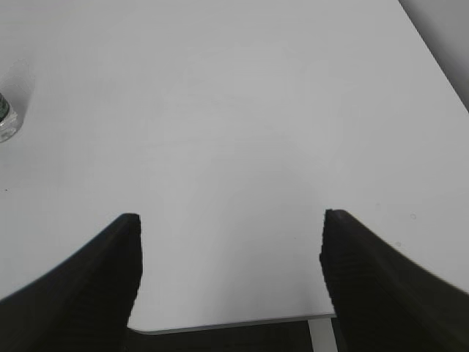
[request] Along the gripper's pointing direction, how far is the fingertip plane from the bottle? Use centimetres. Roughly is fine.
[reply] 32 cm
[request] To center the gripper on the bottle, go left or right?
[reply] Left
